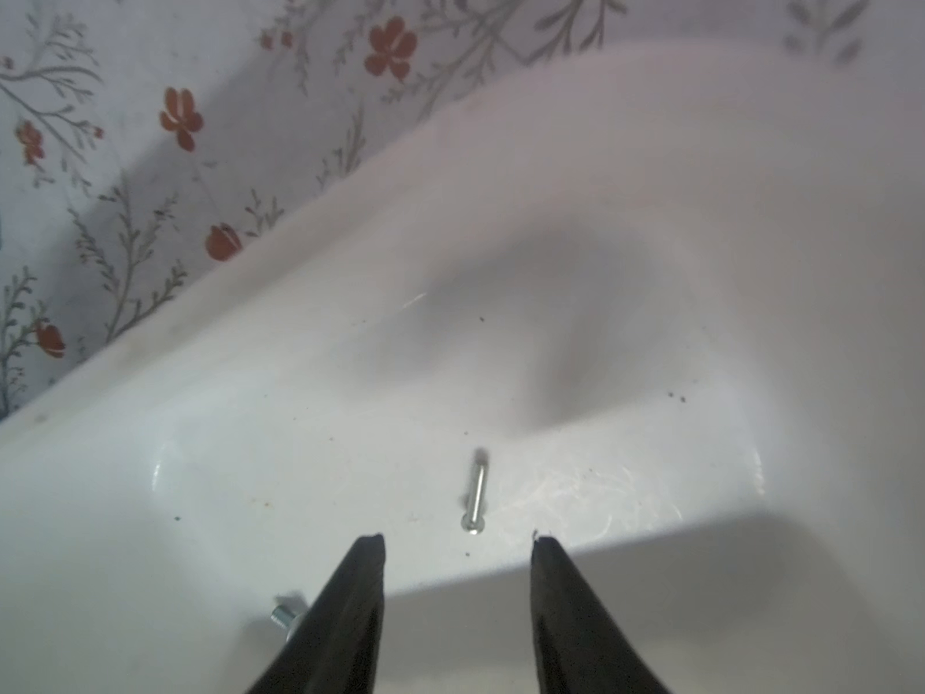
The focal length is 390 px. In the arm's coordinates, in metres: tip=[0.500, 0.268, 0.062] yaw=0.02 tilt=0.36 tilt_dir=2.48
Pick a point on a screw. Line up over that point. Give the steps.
Screw: pixel (473, 524)
Where the gripper would land: (486, 482)
Gap right in the image ≈ -0.004 m
Gap up in the image ≈ -0.015 m
Image right, in the arm's axes = (cos(yaw), sin(yaw)) = (cos(0.02), sin(0.02)) = (1.000, 0.020)
Image up, in the arm's axes = (-sin(yaw), cos(yaw)) = (-0.020, 1.000)
Move = gap right × image right + gap up × image up = -0.004 × (1.000, 0.020) + (-0.015) × (-0.020, 1.000) = (-0.004, -0.015) m
Target = tip + move = (0.500, 0.268) + (-0.004, -0.015) = (0.496, 0.253) m
Length of the move = √((-0.004)² + (-0.015)²) = 0.016 m
Lined up before the move (within 0.02 m)? 0.016 < 0.02, so yes
